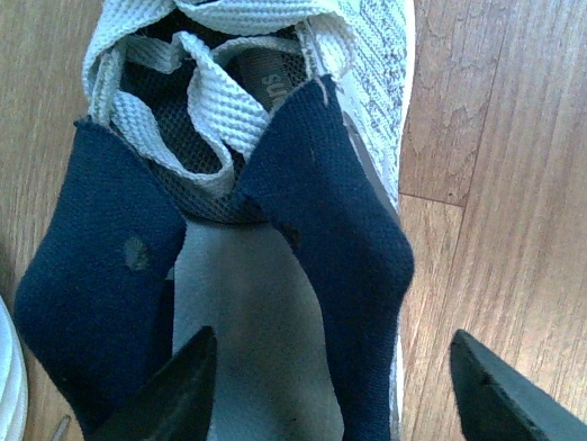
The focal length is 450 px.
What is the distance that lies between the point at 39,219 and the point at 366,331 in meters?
0.166

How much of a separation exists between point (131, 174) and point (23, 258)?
143mm

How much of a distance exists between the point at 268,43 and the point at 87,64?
3.3 cm

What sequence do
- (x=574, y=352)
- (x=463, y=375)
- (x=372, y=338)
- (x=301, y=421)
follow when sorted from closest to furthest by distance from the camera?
1. (x=372, y=338)
2. (x=463, y=375)
3. (x=301, y=421)
4. (x=574, y=352)

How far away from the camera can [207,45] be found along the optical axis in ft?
0.288

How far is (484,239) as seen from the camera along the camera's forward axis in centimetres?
17.0

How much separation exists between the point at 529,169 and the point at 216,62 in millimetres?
131

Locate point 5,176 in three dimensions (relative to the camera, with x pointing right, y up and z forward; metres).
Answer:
(-0.120, 0.018, 0.187)

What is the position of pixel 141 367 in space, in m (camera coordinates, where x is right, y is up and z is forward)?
(-0.027, -0.026, 0.078)

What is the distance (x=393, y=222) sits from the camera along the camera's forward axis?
6.4 centimetres

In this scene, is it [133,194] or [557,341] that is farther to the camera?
[557,341]

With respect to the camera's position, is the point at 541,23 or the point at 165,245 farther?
the point at 541,23

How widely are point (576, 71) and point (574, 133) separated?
2.3 centimetres

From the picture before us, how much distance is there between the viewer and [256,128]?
0.268ft

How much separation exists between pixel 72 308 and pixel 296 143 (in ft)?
0.142

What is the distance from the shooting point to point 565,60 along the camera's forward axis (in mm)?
168

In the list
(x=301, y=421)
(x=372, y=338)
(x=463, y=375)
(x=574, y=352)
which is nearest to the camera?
(x=372, y=338)

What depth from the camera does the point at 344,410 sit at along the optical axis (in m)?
0.078

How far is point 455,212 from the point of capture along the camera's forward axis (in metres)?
0.171

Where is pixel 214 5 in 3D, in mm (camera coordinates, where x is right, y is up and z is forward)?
(-14, 38, 81)

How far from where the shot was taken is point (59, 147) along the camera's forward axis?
7.29 inches

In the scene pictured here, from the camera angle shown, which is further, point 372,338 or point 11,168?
point 11,168

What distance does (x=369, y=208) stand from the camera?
0.066 metres
